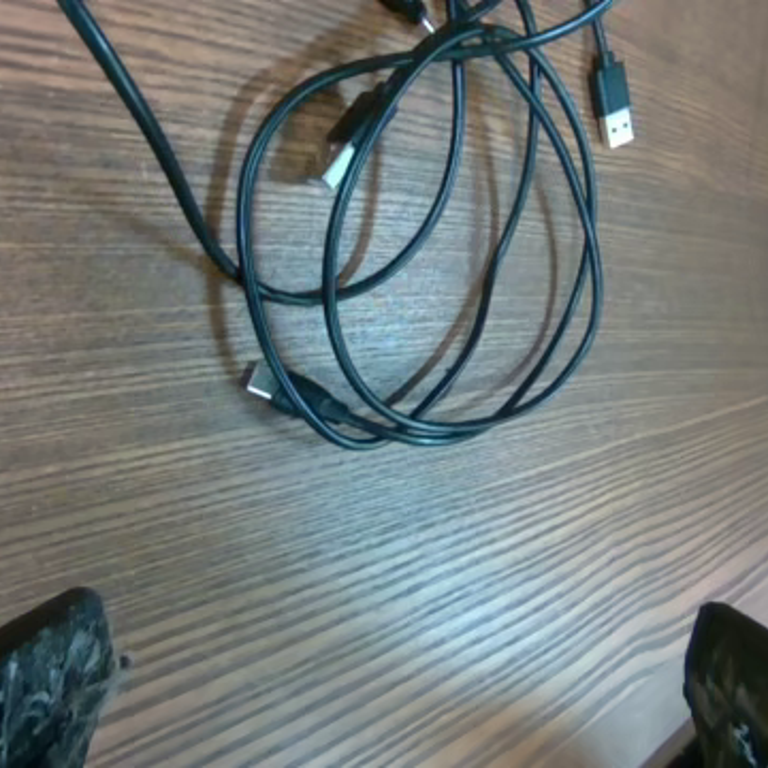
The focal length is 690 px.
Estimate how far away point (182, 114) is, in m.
0.16
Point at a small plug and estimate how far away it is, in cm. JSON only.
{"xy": [609, 73], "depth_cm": 26.1}
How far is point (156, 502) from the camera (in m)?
0.17
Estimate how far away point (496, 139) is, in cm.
23.3
